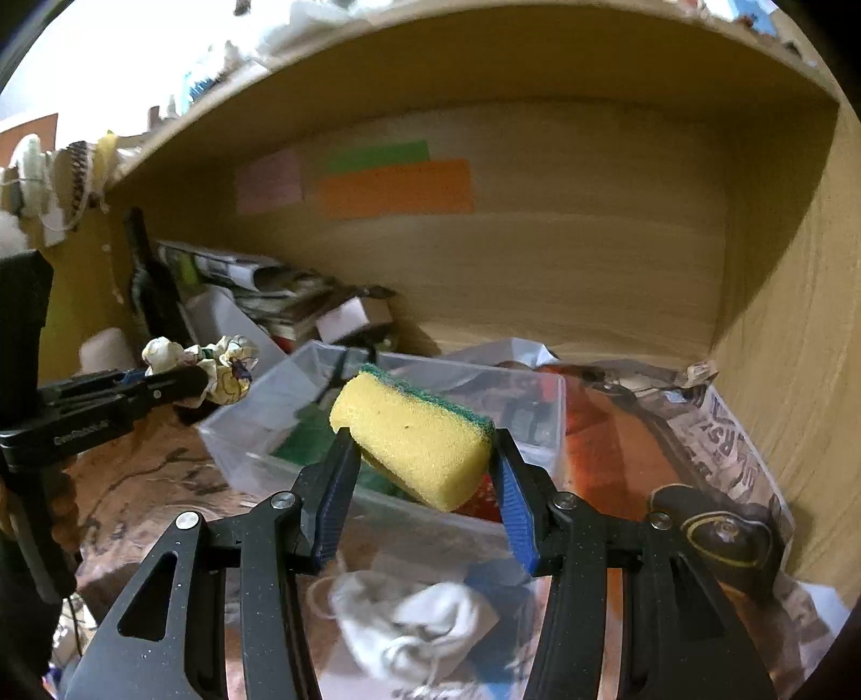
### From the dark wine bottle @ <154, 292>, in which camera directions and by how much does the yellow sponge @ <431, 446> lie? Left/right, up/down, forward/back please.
right by 0.323 m; down by 0.105 m; back by 0.192 m

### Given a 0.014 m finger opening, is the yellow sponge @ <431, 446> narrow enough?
no

